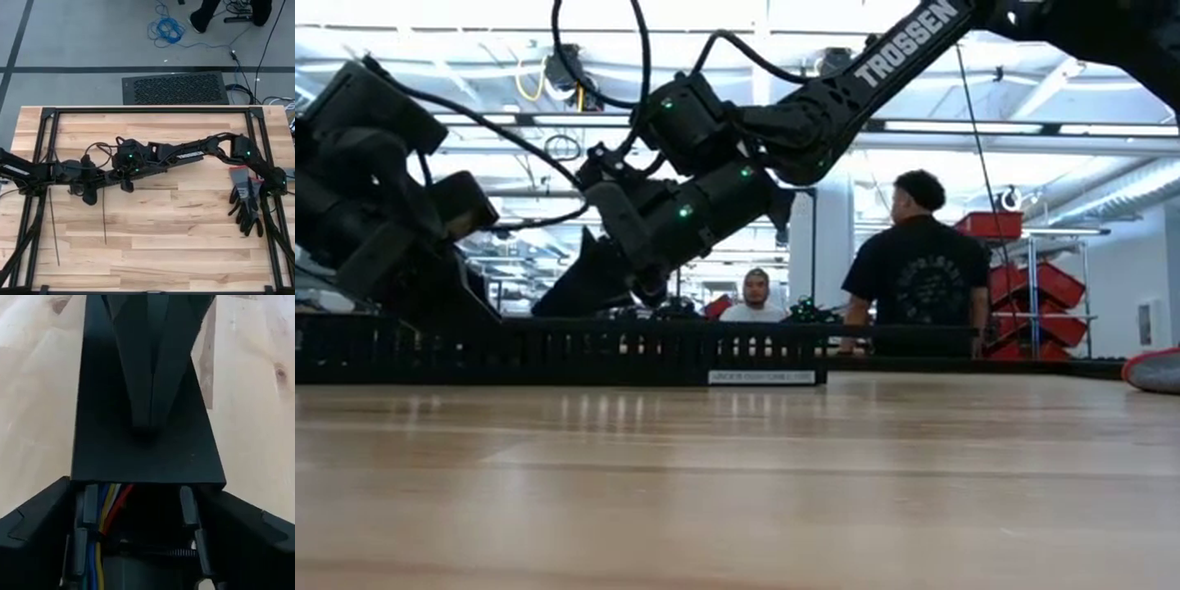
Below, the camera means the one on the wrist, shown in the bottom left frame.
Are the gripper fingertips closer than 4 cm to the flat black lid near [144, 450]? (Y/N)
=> Y
